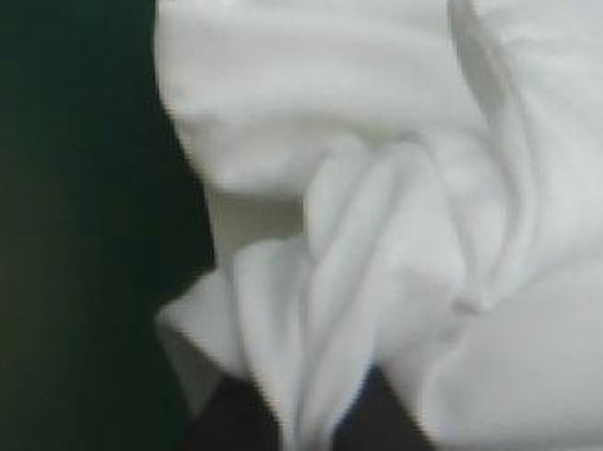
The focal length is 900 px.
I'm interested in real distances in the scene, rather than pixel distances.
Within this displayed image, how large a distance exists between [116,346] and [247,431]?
0.143m

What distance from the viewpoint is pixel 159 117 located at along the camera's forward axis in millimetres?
219

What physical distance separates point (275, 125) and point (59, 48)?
0.186 ft

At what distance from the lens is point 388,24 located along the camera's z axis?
211 millimetres

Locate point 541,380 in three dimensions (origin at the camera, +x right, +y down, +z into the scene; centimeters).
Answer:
(5.5, 3.5, 21.0)

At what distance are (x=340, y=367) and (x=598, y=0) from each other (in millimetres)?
142

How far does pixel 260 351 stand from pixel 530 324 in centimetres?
11.9

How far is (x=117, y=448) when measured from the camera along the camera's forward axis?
0.765 ft

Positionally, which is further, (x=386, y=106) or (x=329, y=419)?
(x=386, y=106)

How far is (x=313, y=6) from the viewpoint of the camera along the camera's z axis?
21.2cm

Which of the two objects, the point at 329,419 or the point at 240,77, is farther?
the point at 240,77

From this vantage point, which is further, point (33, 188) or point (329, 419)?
point (33, 188)

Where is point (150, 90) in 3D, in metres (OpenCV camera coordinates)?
(-0.037, -0.033, 0.218)

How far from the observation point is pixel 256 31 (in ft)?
0.687

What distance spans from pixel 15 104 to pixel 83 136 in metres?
0.018

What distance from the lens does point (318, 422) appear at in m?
0.097

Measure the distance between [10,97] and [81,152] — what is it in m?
0.022

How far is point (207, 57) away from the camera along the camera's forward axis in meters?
0.209

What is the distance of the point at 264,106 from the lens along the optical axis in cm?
20.8

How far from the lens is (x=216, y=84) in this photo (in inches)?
8.19

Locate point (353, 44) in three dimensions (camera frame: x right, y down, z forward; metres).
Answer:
(0.012, -0.043, 0.210)
